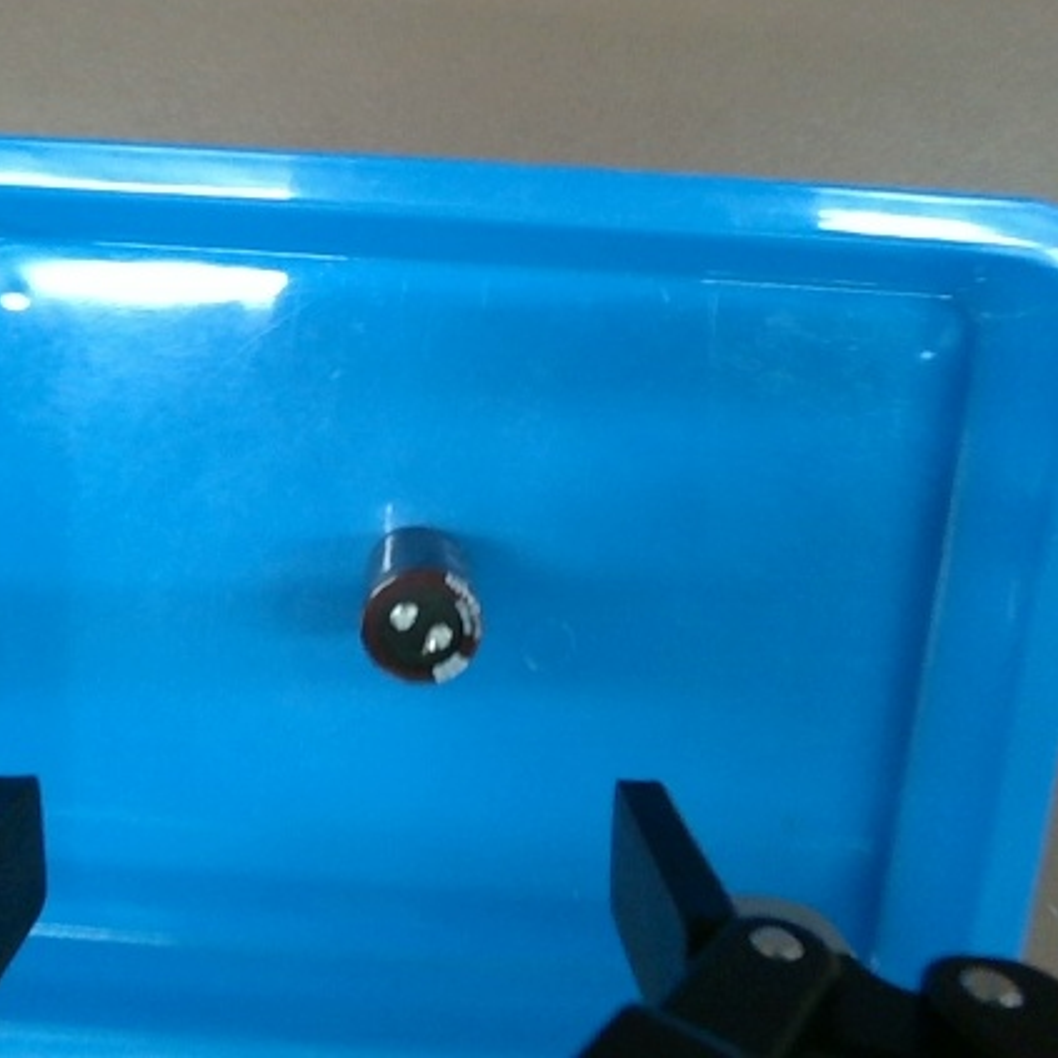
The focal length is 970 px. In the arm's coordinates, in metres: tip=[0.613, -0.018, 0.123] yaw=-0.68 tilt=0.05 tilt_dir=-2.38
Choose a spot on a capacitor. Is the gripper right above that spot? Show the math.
Capacitor: pixel (426, 604)
Spot straight below the gripper: (356, 619)
Offset right in the image ~ 0.019 m
Offset up in the image ~ 0.019 m
Image right, in the arm's axes = (cos(yaw), sin(yaw)) = (cos(-0.68), sin(-0.68)) = (0.778, -0.629)
Image up, in the arm's axes = (-sin(yaw), cos(yaw)) = (0.629, 0.778)
Move = offset right * image right + offset up * image up = 0.019 * (0.778, -0.629) + 0.019 * (0.629, 0.778) = (0.027, 0.003) m
Target = tip + move = (0.613, -0.018) + (0.027, 0.003) = (0.640, -0.015) m
Length of the move = sqrt(0.027**2 + 0.003**2) = 0.027 m
Lined up (within 0.02 m)? 0.027 >= 0.02, so no
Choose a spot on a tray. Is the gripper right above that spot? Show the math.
Tray: pixel (456, 171)
Spot straight below the gripper: (356, 619)
Offset right in the image ~ 0.029 m
Offset up in the image ~ 0.124 m
Image right, in the arm's axes = (cos(yaw), sin(yaw)) = (cos(-0.68), sin(-0.68)) = (0.778, -0.629)
Image up, in the arm's axes = (-sin(yaw), cos(yaw)) = (0.629, 0.778)
Move = offset right * image right + offset up * image up = 0.029 * (0.778, -0.629) + 0.124 * (0.629, 0.778) = (0.101, 0.078) m
Target = tip + move = (0.613, -0.018) + (0.101, 0.078) = (0.714, 0.060) m
Length of the move = sqrt(0.101**2 + 0.078**2) = 0.128 m
Lined up (within 0.02 m)? 0.128 >= 0.02, so no
